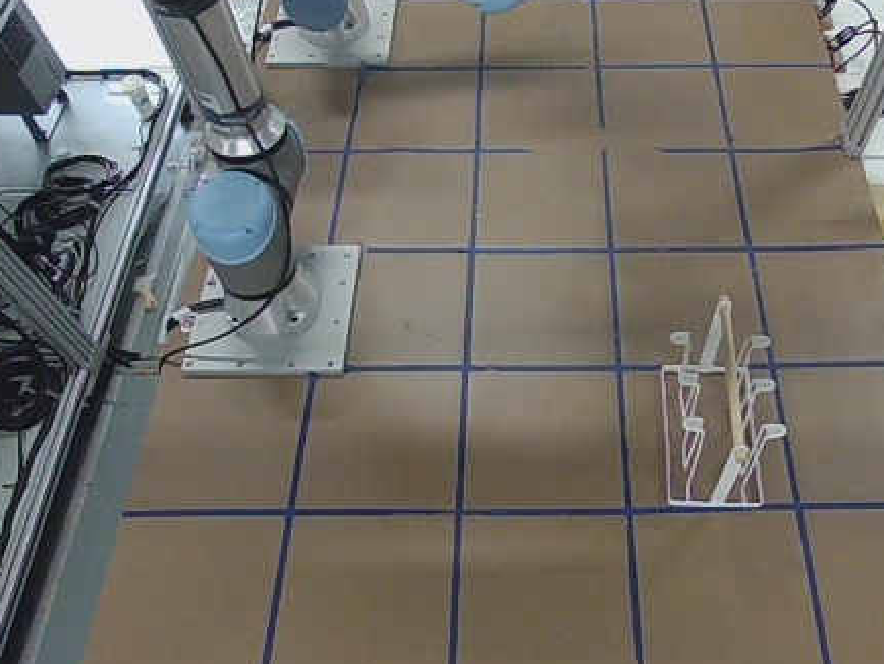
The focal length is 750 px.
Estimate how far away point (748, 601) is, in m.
0.998
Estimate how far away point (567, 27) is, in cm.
161.2
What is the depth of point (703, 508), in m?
1.059
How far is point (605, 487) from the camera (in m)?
1.080
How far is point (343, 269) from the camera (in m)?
1.259
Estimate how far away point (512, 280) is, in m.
1.270
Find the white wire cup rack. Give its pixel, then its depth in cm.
(715, 436), 111.5 cm
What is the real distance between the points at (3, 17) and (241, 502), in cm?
136.5
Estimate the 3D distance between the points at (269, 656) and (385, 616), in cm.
15.4
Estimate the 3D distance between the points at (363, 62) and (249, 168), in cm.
58.6
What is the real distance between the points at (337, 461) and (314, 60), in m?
0.917
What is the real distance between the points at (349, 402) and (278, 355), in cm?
14.4
